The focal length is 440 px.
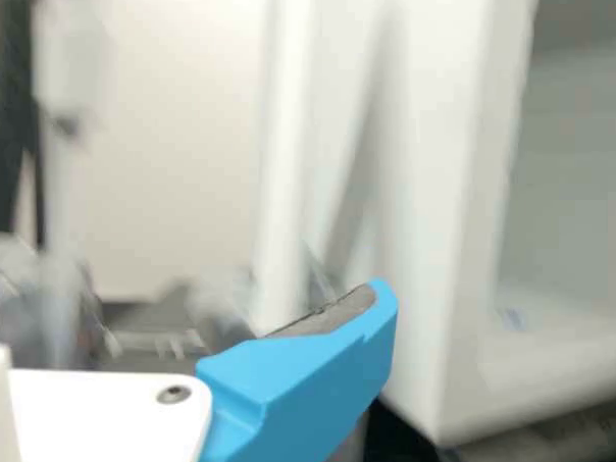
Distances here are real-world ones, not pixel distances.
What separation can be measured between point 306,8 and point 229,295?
0.193 meters

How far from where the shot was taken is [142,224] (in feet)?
3.622

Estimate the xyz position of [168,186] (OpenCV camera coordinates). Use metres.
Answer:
(-0.336, -0.109, 1.086)

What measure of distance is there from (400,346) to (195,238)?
0.871m

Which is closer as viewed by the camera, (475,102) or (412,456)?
(475,102)

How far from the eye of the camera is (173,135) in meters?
1.063

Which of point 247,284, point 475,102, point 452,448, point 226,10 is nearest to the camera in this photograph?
point 475,102

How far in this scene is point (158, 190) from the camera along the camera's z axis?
1090 millimetres

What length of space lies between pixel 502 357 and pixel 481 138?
6.27 inches

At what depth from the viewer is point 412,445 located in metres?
0.309

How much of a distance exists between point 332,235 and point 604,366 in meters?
0.228

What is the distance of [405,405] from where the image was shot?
294 millimetres

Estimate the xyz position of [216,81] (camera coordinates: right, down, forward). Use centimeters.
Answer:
(-20.8, -34.4, 102.9)

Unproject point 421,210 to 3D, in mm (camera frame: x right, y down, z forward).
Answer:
(72, -13, 278)

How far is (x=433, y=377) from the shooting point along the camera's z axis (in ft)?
0.887

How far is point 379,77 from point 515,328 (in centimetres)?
23.3

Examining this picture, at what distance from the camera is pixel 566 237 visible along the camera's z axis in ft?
1.628

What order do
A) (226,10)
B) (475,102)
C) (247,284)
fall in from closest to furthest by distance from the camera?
1. (475,102)
2. (247,284)
3. (226,10)

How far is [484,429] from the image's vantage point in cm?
29.4

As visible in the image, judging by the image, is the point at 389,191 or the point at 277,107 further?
the point at 389,191

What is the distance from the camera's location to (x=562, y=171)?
50.6 centimetres

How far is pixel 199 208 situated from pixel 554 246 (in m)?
0.798

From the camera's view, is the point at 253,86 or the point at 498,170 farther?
the point at 253,86
